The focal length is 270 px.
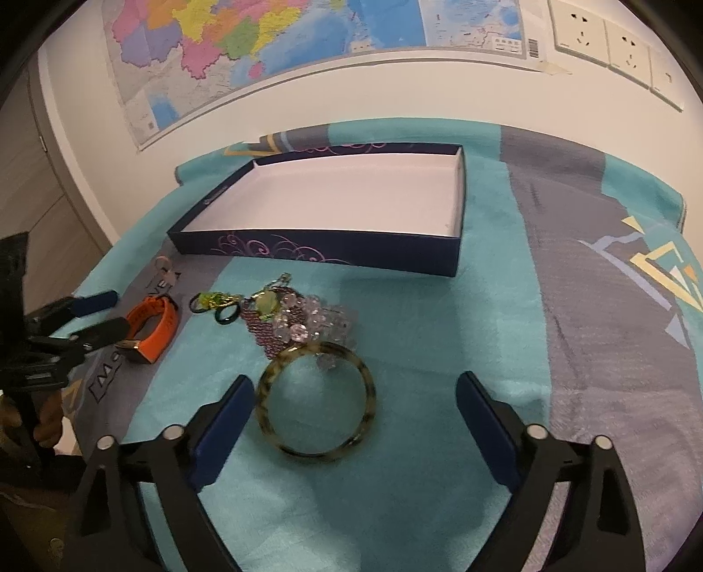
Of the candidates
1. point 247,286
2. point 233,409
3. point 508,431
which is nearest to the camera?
point 508,431

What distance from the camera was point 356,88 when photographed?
301mm

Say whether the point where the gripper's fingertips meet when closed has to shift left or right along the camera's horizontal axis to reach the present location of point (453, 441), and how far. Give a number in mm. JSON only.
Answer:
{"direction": "right", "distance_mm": 45}

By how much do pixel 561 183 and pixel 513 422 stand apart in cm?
29.7

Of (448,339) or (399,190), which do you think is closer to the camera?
(448,339)

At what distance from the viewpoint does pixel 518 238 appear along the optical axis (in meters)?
0.180

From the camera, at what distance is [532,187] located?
221 mm

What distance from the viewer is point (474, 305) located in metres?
0.150

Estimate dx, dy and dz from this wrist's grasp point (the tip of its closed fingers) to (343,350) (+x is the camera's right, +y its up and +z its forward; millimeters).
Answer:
(-6, 13, 7)

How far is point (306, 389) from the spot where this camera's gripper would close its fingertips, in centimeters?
2.9

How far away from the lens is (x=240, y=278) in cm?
21.1

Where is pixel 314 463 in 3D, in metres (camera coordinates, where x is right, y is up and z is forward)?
(-0.018, -0.075, 0.111)

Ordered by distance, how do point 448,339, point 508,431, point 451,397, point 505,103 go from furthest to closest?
point 505,103, point 448,339, point 451,397, point 508,431

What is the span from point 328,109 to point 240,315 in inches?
13.88

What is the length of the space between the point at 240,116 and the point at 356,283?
0.447m

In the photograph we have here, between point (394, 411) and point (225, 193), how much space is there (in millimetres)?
337

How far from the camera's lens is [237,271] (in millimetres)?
217

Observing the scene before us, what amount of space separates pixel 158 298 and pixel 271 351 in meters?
0.133

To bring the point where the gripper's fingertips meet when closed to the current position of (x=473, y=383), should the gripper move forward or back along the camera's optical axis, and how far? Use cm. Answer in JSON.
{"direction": "back", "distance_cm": 3.4}

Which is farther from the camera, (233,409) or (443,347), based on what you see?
(443,347)

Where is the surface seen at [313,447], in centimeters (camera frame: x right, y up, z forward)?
(-1.9, -6.9, 11.6)

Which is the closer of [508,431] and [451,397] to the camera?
[508,431]

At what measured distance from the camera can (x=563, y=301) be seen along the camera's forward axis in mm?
136

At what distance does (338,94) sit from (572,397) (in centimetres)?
44.4

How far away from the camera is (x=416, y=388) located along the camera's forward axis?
12.6 centimetres

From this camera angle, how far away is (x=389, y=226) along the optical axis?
21.4 centimetres

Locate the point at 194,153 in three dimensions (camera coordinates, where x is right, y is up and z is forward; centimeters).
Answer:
(-36.8, 35.1, 47.6)
